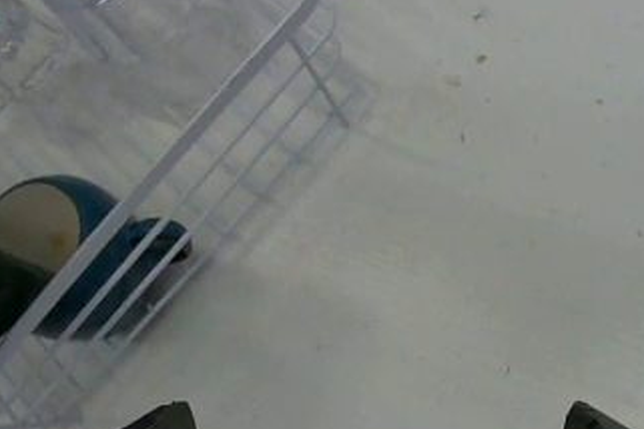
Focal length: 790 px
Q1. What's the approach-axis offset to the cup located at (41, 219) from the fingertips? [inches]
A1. 8.0 inches

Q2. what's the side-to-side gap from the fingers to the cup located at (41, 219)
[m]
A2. Left: 0.167 meters

